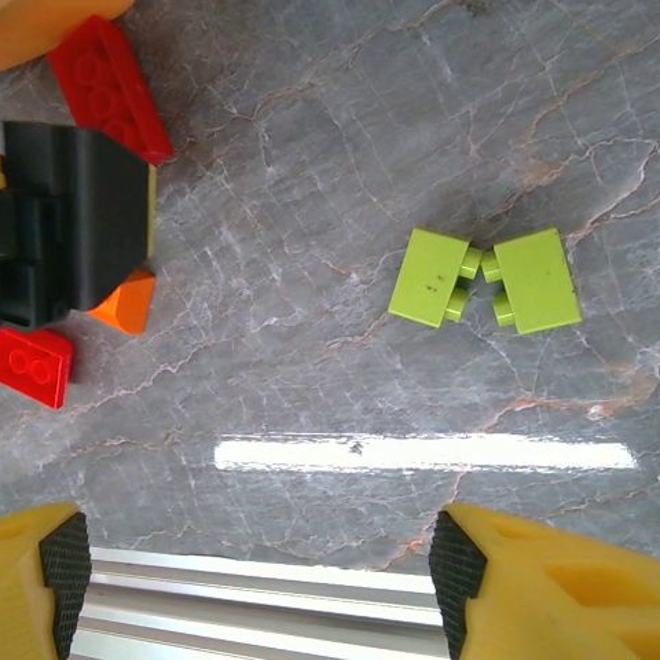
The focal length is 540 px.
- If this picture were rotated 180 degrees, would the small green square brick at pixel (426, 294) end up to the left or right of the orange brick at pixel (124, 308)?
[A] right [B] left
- B
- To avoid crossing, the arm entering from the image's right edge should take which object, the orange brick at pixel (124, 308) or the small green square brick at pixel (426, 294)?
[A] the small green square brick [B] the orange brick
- A
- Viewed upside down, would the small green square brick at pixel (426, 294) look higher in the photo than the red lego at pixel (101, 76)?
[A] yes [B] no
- A
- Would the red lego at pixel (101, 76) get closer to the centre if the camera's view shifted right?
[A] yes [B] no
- B
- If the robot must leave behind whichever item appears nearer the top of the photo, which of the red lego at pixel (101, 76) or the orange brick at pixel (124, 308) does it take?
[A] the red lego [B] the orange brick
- B
